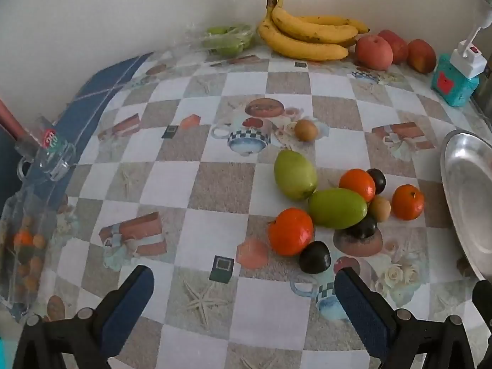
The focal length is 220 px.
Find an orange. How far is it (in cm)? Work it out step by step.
Location: (290, 232)
Edge pixels: (272, 248), (309, 215)
Size in pixels = √((309 - 272)² + (248 - 215)²) = 50 px
Real size ≈ 3.9 cm
Distance = focal length × real size / size in pixels = 220 × 3.9 / 50 = 17.2 cm
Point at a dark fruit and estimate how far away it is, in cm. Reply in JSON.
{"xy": [314, 256], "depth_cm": 16.2}
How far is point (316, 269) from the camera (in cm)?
16.4
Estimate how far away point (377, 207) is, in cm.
17.2
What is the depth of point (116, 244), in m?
0.220
